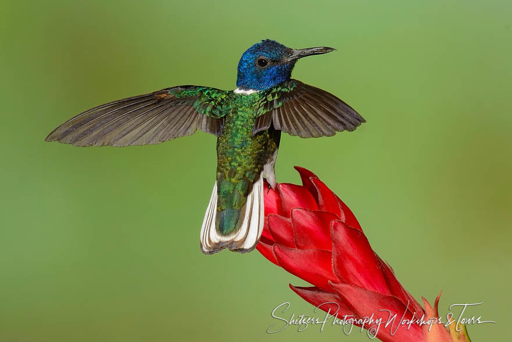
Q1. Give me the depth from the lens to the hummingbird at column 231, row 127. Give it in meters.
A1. 0.379

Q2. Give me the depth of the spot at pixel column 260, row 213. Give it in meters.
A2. 0.333

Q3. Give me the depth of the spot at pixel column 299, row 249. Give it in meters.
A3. 0.303

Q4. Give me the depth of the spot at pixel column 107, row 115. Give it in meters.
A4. 0.345

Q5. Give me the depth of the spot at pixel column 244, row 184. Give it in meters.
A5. 0.372

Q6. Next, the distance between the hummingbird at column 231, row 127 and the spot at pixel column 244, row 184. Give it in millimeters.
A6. 28

